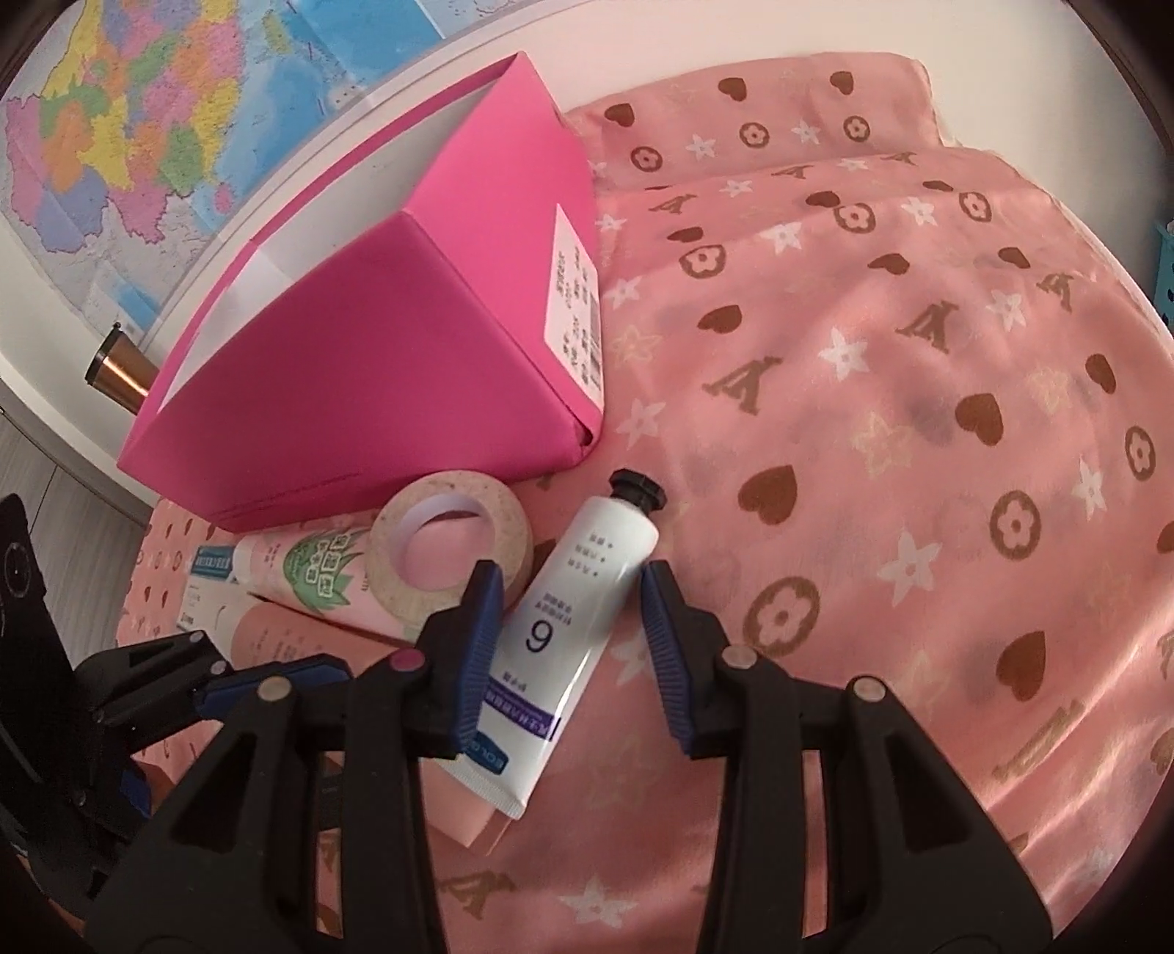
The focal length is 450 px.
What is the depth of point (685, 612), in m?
0.092
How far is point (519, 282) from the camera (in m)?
0.116
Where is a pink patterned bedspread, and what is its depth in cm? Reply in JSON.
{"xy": [918, 412], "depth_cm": 10.9}
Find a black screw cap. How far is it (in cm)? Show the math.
Pixel: (638, 491)
Endpoints: (611, 477), (665, 505)
Apparent size = √((665 − 611)² + (505 − 477)²) = 61 px
Physical size ≈ 1.8 cm
Depth = focal length × physical size / apparent size = 450 × 1.8 / 61 = 13.3 cm
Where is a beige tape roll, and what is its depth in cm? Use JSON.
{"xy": [452, 558], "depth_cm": 14.9}
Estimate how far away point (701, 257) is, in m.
0.181
